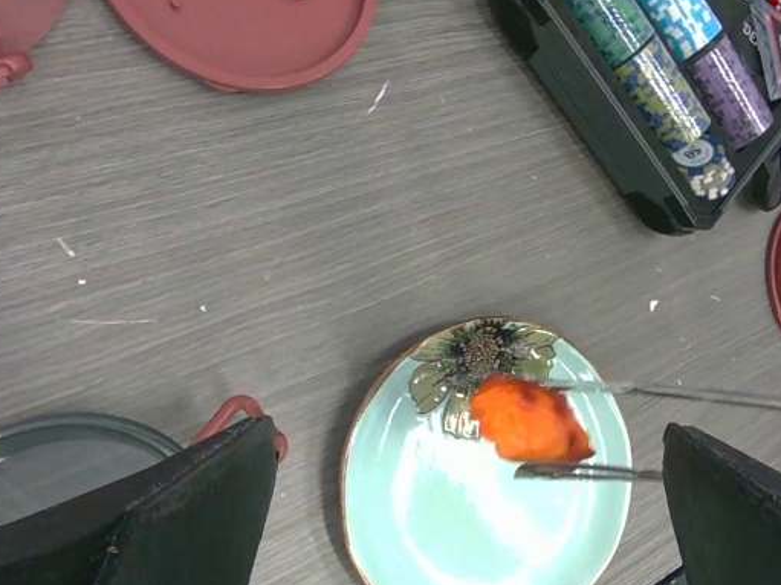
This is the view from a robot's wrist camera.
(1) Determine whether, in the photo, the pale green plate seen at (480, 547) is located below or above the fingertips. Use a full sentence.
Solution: In the photo, the pale green plate seen at (480, 547) is below the fingertips.
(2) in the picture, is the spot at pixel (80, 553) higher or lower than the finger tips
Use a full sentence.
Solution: The spot at pixel (80, 553) is lower in the picture.
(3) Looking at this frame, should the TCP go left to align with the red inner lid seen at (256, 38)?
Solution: yes
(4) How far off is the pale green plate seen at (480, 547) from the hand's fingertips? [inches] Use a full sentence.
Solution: The separation between the fingertips and the pale green plate seen at (480, 547) measures 11.0 inches.
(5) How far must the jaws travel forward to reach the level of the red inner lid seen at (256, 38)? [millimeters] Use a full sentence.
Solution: In the pointing direction, the distance still to close between the jaws and the red inner lid seen at (256, 38) is 273 millimeters.
